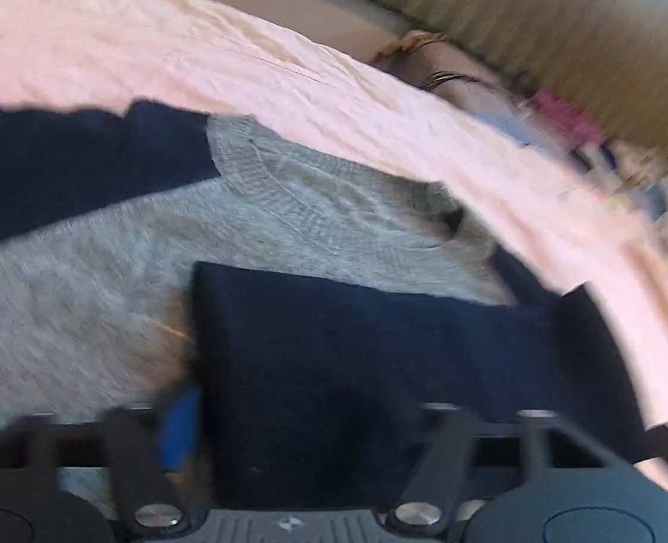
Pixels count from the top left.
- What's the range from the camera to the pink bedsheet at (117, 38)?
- 268 millimetres
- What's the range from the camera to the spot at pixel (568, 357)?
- 263 millimetres
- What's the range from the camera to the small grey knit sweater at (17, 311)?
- 127 millimetres
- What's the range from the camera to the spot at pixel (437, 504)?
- 64 millimetres
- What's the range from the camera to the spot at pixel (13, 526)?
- 45 millimetres
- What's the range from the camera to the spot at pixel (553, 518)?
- 56 millimetres
